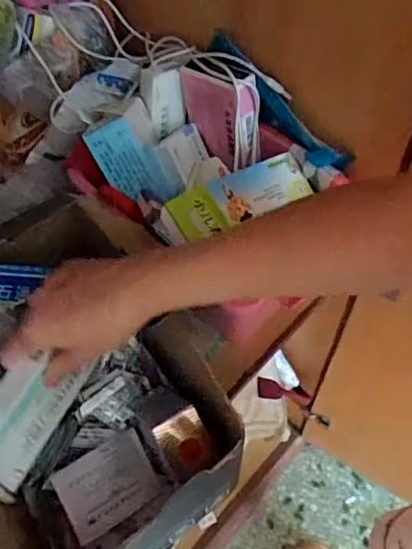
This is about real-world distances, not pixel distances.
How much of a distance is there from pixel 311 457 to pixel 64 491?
34.32 inches

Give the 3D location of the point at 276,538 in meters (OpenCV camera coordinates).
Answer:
(0.145, 0.540, 1.175)

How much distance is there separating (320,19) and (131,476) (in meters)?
0.445

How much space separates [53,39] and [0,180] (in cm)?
15.9

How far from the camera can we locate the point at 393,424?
0.845m

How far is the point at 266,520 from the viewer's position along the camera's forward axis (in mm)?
1194

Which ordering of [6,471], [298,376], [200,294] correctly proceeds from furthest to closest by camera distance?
[298,376]
[6,471]
[200,294]

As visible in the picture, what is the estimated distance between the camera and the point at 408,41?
1.705 ft

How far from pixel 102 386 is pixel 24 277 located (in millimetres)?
128

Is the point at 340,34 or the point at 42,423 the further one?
the point at 340,34

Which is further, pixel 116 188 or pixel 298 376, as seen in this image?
pixel 298 376

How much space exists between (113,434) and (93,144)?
0.885 ft

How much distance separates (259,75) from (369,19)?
0.109 m

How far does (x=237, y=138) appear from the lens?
0.570 m

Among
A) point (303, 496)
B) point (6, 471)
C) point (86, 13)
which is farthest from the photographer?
point (303, 496)

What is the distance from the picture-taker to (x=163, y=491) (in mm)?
514

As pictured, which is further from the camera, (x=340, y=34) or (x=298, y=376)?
(x=298, y=376)

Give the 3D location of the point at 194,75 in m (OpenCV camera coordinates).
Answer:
(-0.011, -0.197, 0.549)

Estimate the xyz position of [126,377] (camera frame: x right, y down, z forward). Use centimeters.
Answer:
(-7.7, 10.0, 55.1)

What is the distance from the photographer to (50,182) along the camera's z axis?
621mm

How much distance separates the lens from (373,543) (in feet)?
2.166

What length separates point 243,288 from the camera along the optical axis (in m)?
0.385

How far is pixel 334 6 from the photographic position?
0.483 m
